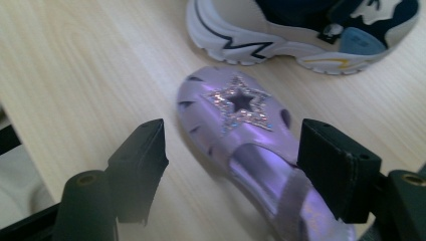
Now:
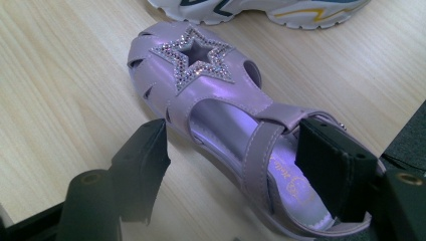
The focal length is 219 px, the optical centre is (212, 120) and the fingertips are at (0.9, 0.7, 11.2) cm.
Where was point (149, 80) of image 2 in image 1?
[197, 120]
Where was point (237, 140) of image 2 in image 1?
[271, 180]
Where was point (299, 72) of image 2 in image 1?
[322, 114]
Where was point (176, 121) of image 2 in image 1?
[217, 156]
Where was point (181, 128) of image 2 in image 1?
[221, 162]
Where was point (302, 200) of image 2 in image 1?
[323, 235]
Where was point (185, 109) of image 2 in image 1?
[228, 150]
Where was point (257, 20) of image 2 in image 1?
[287, 63]
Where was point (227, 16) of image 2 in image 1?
[261, 58]
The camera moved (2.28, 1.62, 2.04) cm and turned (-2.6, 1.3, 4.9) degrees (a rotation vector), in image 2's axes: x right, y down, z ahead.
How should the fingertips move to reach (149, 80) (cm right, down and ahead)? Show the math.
Match in image 1: (197, 120)
Lens distortion: small
Without the rotation = (197, 120) rotated by (2.6, -1.3, -4.9) degrees = (192, 112)
Shift in x = 192 - 149 = 43 px
Pixels from centre = 192 - 212 = -20 px
Depth = (focal length * move right - pixels from centre * move ahead) / shift = (219 * 2.28 - (-20) * 2.04) / 43 = (499.32 - (-40.8)) / 43 = 540.12 / 43 = 12.6 cm
Right of the camera = (x - centre x) * depth / focal length = (149 - 212) * 12.6 / 219 = -3.6 cm
Down from the camera = (y - centre y) * depth / focal length = (80 - 120) * 12.6 / 219 = -2.3 cm
From the fingertips = (right, down, depth) - fingertips = (-3.6, -2.3, 12.6) - (0.9, 0.7, 11.2) = (-4.5, -3.0, 1.4) cm
Would the fingertips close on that exact spot? no
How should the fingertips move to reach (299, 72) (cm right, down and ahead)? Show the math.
Match in image 1: (322, 114)
Lens distortion: small
Without the rotation = (322, 114) rotated by (2.6, -1.3, -4.9) degrees = (315, 95)
Shift in y = 95 - 72 = 23 px
Pixels from centre = 95 - 120 = -25 px
Depth = (focal length * move down - pixels from centre * move ahead) / shift = (219 * 1.62 - (-25) * 2.04) / 23 = (354.78 - (-51)) / 23 = 405.78 / 23 = 17.6 cm
Right of the camera = (x - centre x) * depth / focal length = (299 - 212) * 17.6 / 219 = 7.0 cm
Down from the camera = (y - centre y) * depth / focal length = (72 - 120) * 17.6 / 219 = -3.9 cm
From the fingertips = (right, down, depth) - fingertips = (7.0, -3.9, 17.6) - (0.9, 0.7, 11.2) = (6.1, -4.6, 6.4) cm
Would the fingertips close on that exact spot? no
